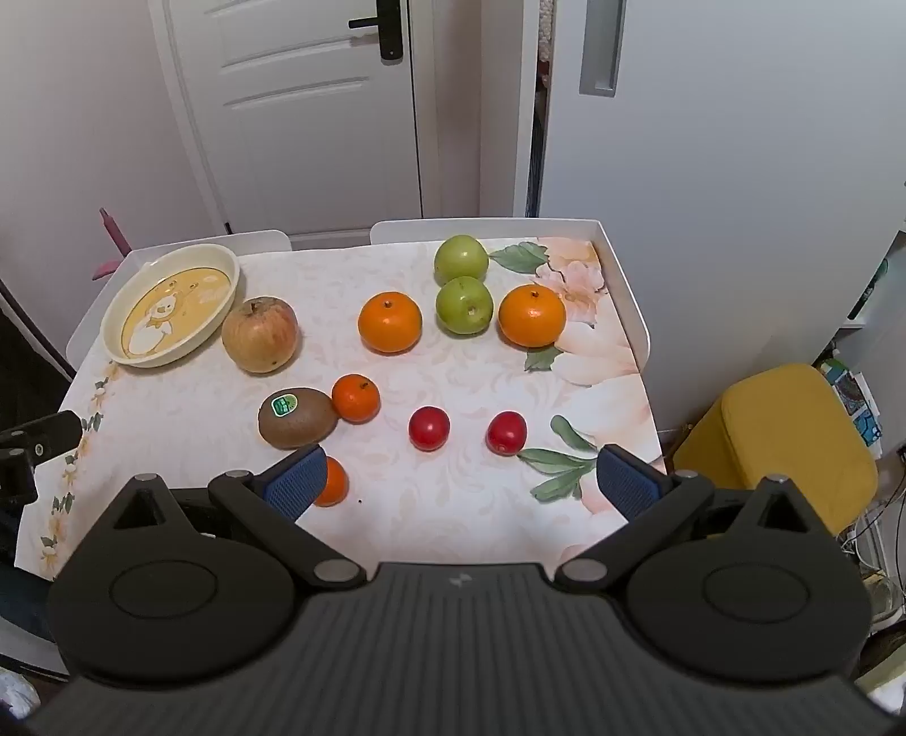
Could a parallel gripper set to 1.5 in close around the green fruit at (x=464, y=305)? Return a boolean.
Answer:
false
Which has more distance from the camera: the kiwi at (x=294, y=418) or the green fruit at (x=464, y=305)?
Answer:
the green fruit
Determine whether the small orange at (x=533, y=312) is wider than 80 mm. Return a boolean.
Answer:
false
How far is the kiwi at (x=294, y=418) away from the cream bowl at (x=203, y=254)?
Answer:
0.32 m
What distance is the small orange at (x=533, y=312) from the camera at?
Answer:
0.37 m
